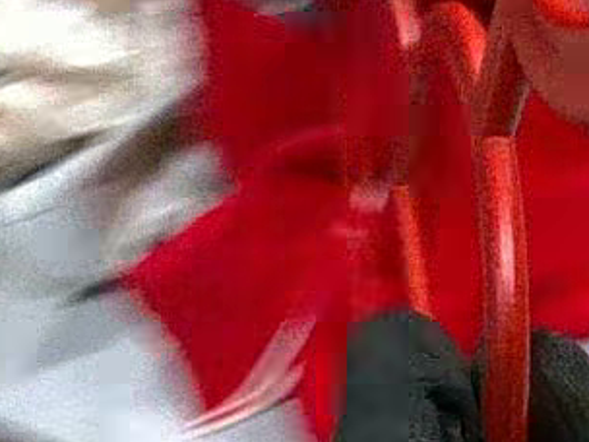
Given pixel [357, 411] and pixel [119, 342], the farther one from the lens is pixel [119, 342].
Given pixel [361, 398] and pixel [586, 303], the farther one from the lens is pixel [586, 303].
Given pixel [431, 375] and pixel [70, 297], the farther one from the lens is pixel [70, 297].
The depth of pixel [564, 406] is 6.7 centimetres.
In the real scene, pixel [361, 398] and pixel [586, 303] are separated by 16.7 centimetres, point to point.
